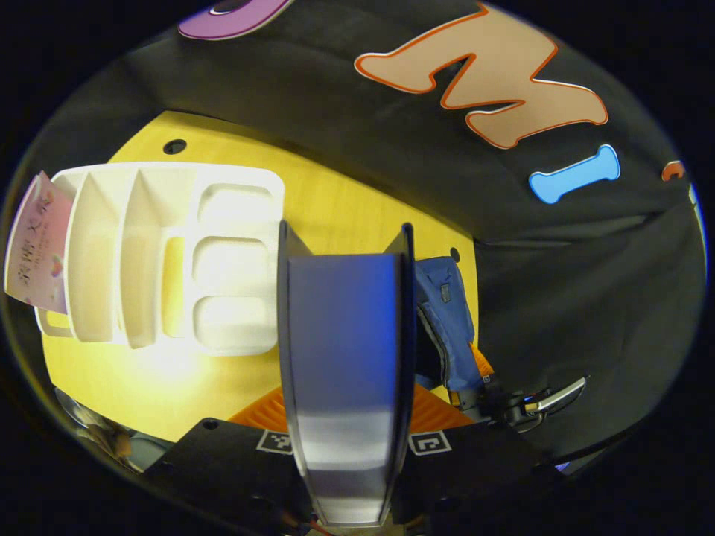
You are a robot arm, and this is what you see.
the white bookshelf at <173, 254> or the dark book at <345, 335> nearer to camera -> the dark book
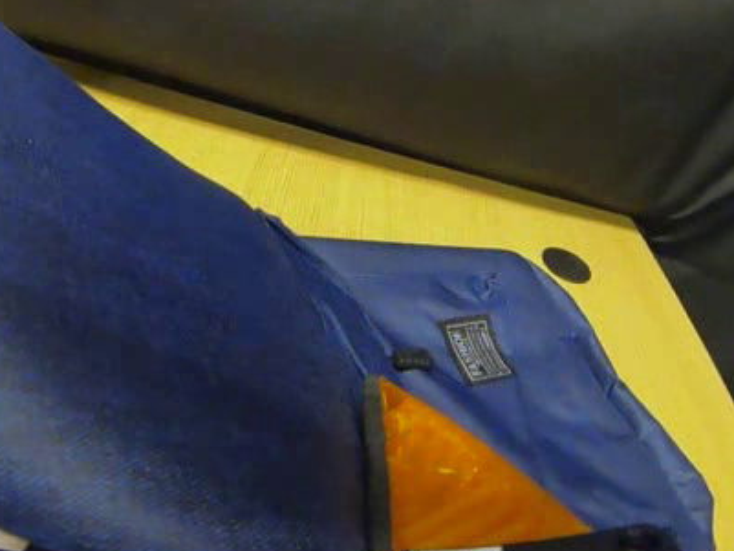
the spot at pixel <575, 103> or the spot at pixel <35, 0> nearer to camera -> the spot at pixel <35, 0>
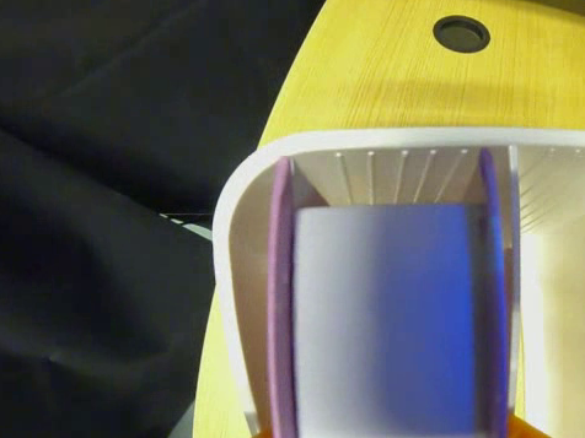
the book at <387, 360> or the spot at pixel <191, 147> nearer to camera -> the book at <387, 360>
